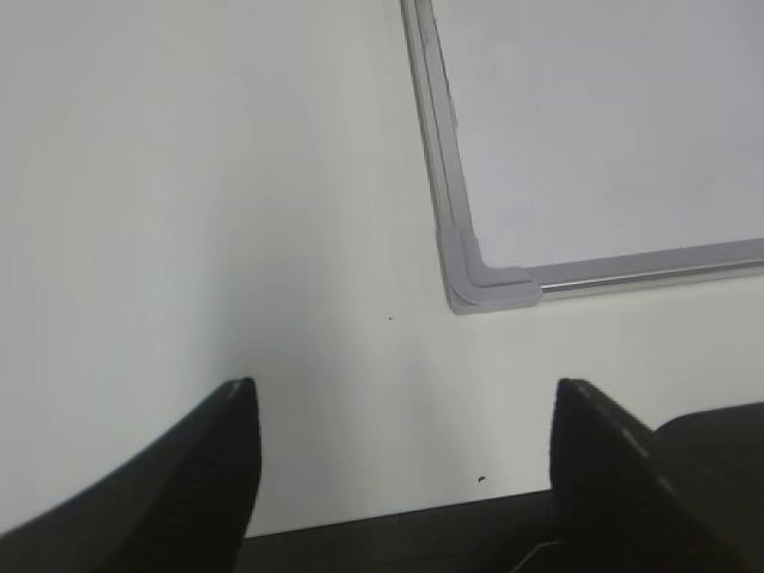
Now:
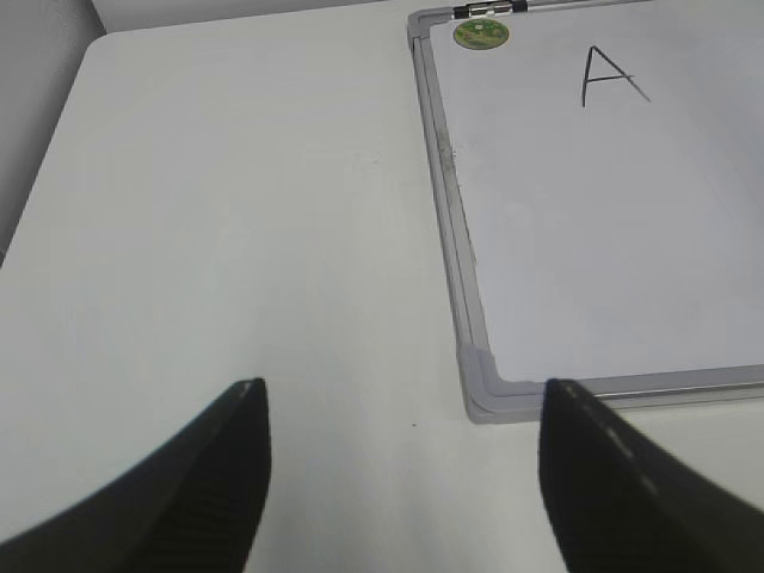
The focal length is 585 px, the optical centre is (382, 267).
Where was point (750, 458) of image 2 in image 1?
[749, 340]
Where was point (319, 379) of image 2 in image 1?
[282, 271]
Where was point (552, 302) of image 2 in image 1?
[544, 171]
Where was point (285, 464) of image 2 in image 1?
[253, 369]
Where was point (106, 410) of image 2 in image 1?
[45, 316]
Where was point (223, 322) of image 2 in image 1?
[165, 208]
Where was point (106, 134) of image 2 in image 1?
out of view
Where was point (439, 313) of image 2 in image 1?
[415, 188]
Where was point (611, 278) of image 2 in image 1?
[613, 138]
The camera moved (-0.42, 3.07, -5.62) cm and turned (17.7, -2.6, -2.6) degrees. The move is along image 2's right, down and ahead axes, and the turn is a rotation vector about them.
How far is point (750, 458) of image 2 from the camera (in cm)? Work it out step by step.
Match in image 1: (749, 340)
Lens distortion: small
Corrected for the turn = (749, 340) rotated by (-17.7, 2.6, 2.6) degrees = (818, 564)
Shift in y = 564 - 458 = 106 px
Pixels from centre = 564 - 267 = 297 px
Depth = (focal length * move down - pixels from centre * move ahead) / shift = (585 * 3.07 - 297 * (-5.62)) / 106 = (1795.95 - (-1669.14)) / 106 = 3465.09 / 106 = 32.7 cm
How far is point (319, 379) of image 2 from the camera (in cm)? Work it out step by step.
Match in image 1: (282, 271)
Lens distortion: small
Corrected for the turn = (282, 271) rotated by (-17.7, 2.6, 2.6) degrees = (301, 453)
Shift in y = 453 - 379 = 74 px
Pixels from centre = 453 - 267 = 186 px
Depth = (focal length * move down - pixels from centre * move ahead) / shift = (585 * 3.07 - 186 * (-5.62)) / 74 = (1795.95 - (-1045.32)) / 74 = 2841.27 / 74 = 38.4 cm
